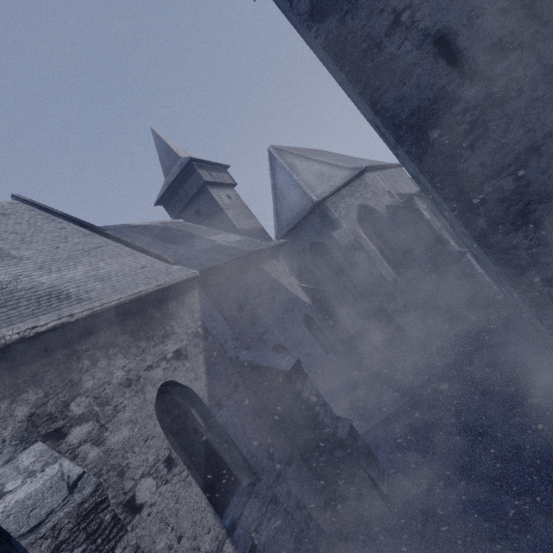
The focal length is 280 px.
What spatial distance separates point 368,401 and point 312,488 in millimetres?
5221

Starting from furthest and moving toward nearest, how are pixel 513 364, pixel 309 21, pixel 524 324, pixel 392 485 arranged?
pixel 524 324 > pixel 513 364 > pixel 392 485 > pixel 309 21

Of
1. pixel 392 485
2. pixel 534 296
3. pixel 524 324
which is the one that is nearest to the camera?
pixel 534 296

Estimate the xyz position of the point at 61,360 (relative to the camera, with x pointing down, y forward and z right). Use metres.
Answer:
(1.33, 4.37, -3.39)

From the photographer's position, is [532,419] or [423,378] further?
[423,378]

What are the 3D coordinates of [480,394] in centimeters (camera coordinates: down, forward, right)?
(322, 754, 557)

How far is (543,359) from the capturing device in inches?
285

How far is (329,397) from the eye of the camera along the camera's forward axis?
9492 millimetres

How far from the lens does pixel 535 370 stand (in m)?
7.09

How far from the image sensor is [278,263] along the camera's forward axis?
12.4 meters

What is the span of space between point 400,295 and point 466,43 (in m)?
8.52

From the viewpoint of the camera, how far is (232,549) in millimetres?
4578

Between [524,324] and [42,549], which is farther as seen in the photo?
[524,324]

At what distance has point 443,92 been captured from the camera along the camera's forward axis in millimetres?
4855

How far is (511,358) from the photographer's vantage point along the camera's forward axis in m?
7.50

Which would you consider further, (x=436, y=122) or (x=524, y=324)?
(x=524, y=324)

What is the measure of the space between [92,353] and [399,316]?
32.4 feet

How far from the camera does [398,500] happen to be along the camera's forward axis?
5863mm

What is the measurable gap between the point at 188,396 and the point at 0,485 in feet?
10.0

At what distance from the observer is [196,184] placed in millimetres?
17453

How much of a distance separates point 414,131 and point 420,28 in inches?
64.9

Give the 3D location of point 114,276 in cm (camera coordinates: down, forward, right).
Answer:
(-1, 623, -365)

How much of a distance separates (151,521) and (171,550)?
0.50m
